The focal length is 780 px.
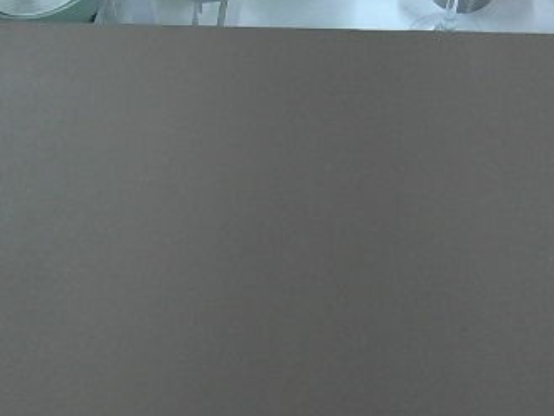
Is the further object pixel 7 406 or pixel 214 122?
pixel 214 122

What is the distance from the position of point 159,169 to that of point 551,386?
28.3cm

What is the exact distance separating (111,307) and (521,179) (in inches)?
10.92

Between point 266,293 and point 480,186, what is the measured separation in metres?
0.158

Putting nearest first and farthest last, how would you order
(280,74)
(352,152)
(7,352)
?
1. (7,352)
2. (352,152)
3. (280,74)

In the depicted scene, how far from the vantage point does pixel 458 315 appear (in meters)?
0.476

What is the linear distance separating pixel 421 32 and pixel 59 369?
0.352m

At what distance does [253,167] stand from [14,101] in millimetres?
196

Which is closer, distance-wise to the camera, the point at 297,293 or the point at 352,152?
the point at 297,293

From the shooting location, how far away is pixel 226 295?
49.2cm

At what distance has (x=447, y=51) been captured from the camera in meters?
0.580

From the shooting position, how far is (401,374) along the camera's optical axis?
459mm

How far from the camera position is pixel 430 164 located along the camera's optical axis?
1.744 ft

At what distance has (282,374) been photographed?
0.464 metres

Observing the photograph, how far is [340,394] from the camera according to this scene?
1.495 ft

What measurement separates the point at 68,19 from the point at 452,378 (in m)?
0.468

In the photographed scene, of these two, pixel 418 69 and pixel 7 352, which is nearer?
pixel 7 352

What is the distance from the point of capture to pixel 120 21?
28.73 inches

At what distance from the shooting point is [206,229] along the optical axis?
0.517 m

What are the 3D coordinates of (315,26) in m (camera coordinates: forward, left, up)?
(0.741, -0.037, 0.173)

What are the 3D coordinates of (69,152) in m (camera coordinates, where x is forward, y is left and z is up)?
(0.557, 0.150, 0.040)

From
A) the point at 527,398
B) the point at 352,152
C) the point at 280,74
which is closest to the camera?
the point at 527,398

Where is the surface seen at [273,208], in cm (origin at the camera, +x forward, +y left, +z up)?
(52.3, 0.2, 0.0)
